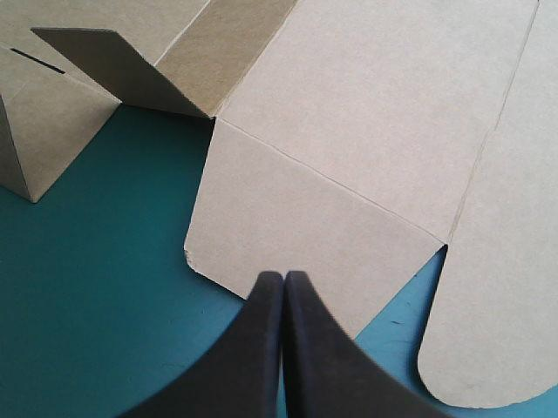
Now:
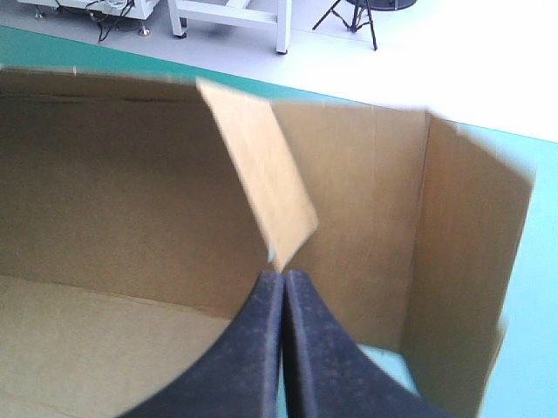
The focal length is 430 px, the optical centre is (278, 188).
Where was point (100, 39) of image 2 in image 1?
out of view
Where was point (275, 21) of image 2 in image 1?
out of view
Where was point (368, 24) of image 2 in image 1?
out of view
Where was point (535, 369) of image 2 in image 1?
out of view
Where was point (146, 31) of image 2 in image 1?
out of view
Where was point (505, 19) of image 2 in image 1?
out of view
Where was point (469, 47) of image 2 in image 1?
out of view
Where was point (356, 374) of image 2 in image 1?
on the gripper
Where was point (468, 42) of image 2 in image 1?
out of view
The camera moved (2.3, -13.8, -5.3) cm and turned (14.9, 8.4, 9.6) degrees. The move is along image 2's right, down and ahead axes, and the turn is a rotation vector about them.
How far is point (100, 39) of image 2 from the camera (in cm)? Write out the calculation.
Same point in image 1: out of view, so can't triangulate
Depth ≈ 196.7 cm
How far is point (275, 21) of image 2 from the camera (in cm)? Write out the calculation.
Same point in image 1: out of view, so can't triangulate
Depth ≈ 187.2 cm
